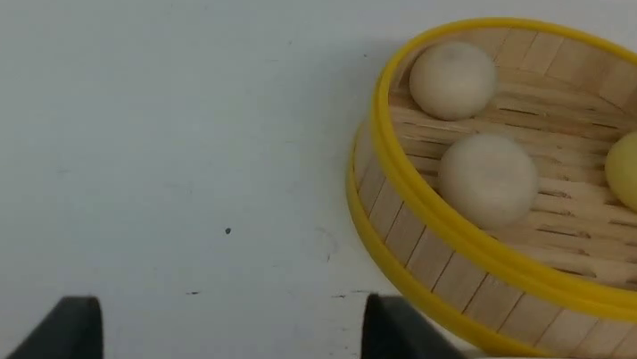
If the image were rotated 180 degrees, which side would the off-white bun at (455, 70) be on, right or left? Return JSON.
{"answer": "left"}

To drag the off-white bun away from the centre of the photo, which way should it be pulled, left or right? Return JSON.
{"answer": "right"}

